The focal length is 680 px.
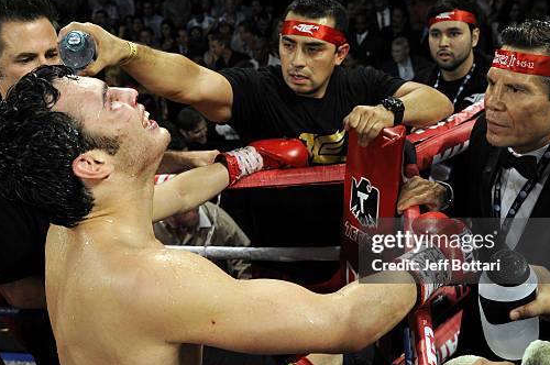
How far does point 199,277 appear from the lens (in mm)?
1539

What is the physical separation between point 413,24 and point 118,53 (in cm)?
623

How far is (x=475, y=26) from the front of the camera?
13.5 feet

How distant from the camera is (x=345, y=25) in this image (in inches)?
113

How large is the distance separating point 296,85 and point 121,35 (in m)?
7.92

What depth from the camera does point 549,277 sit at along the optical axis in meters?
1.73

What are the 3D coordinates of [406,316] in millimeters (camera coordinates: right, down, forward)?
(334, 340, 1715)

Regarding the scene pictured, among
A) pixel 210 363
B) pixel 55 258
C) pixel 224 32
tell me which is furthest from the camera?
pixel 224 32

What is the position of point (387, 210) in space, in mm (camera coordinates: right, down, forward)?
(328, 82, 1961)

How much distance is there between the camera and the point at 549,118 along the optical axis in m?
2.09

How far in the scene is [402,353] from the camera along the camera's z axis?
2.37 metres

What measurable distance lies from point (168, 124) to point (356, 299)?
328cm

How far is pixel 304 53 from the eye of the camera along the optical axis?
2735 mm

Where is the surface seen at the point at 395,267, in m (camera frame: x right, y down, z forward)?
(0.30, 0.21, 1.68)

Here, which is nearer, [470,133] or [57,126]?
[57,126]

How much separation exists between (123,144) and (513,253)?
978mm

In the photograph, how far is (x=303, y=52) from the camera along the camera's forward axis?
2735 millimetres

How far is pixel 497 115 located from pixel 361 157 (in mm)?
482

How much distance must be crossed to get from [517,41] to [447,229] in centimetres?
76

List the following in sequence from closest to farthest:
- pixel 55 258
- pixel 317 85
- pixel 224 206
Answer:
pixel 55 258 → pixel 317 85 → pixel 224 206

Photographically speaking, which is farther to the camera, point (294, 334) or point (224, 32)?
point (224, 32)

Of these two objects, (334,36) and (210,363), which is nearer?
(334,36)

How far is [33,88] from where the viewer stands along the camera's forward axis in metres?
1.66
